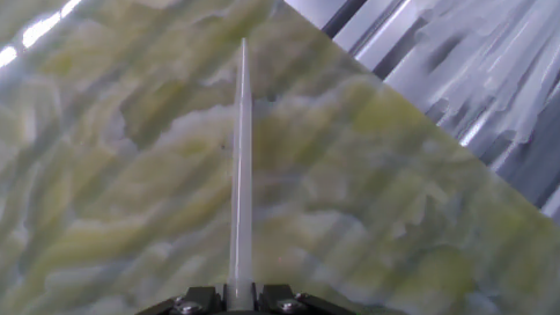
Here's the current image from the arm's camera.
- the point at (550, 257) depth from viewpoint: 11.8 in
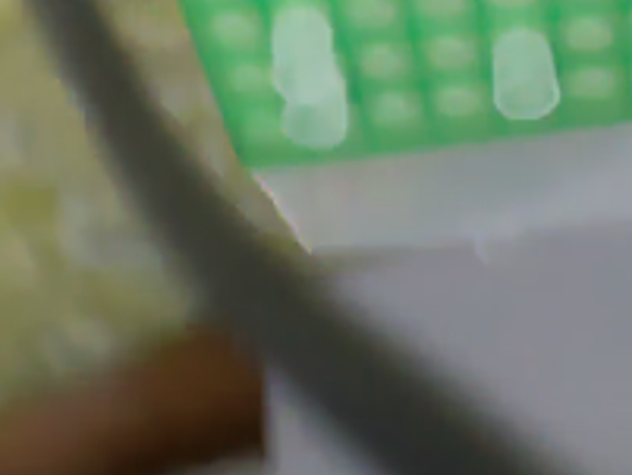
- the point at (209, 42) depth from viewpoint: 13.2 in
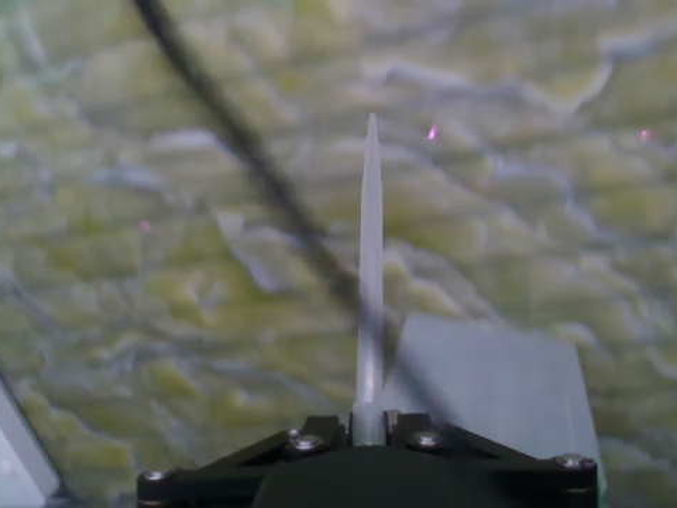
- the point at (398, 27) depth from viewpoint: 14.2 in
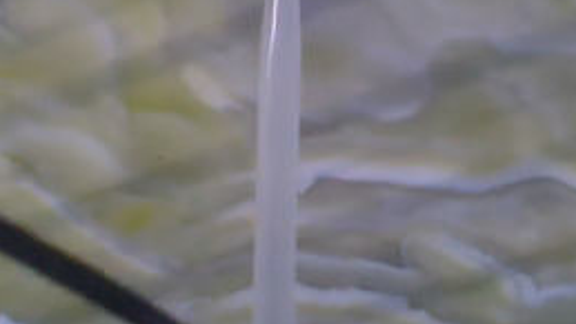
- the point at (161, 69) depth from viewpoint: 12.2 in
